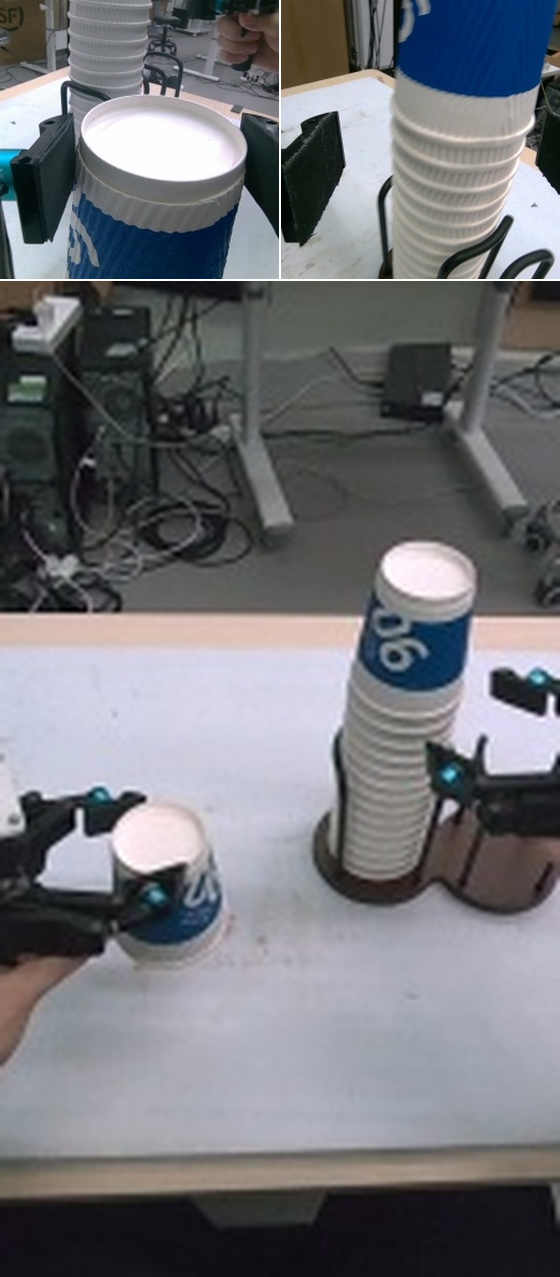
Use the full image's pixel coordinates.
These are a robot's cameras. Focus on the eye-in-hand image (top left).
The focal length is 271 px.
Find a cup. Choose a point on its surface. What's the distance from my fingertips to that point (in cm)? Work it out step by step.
Where the fingertips would meet: at (157, 133), depth ≈ 11.2 cm
Cup: at (158, 186), depth ≈ 7.0 cm
Ahead = object depth - fingertip depth = 7.0 - 11.2 = -4.2 cm
Right of the fingertips ≈ -0.3 cm
Down from the fingertips ≈ 1.3 cm
Total distance = sqrt(ahead^2 + right^2 + down^2) = sqrt((-4.2)^2 + (-0.3)^2 + 1.3^2) = 4.4 cm
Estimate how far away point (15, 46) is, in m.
2.47
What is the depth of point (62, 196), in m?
0.09
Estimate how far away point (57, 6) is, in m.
2.18
